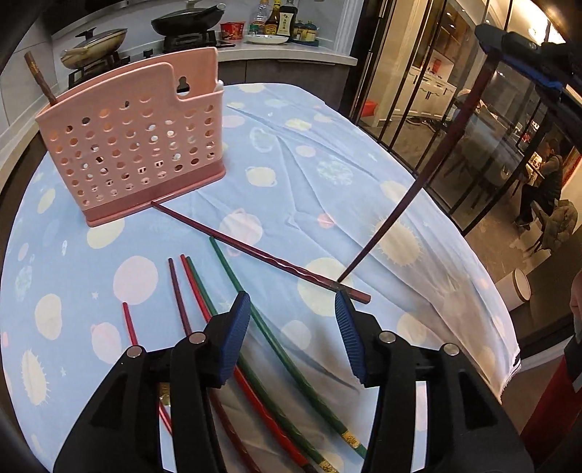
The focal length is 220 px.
Q1. What's the z-distance of the spotted tablecloth at (327, 153) from the camera? Round it.
A1. roughly 31 cm

Q2. Given 200 cm, is the spot at (434, 124) nearer the camera than that?
A2. no

Q3. Is the spot at (226, 194) more remote from the camera than the spot at (441, 96)?
A3. no

Q4. Depth estimate for the spot at (141, 262), please. Round it.
A4. roughly 17 cm

Q5. Is it the spot at (198, 364) or the spot at (369, 326) that's closer to the camera?
A5. the spot at (198, 364)

